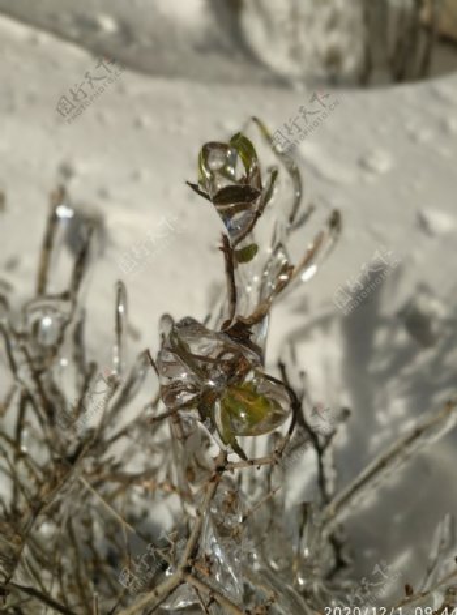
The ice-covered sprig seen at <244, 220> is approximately 4 centimeters in width.
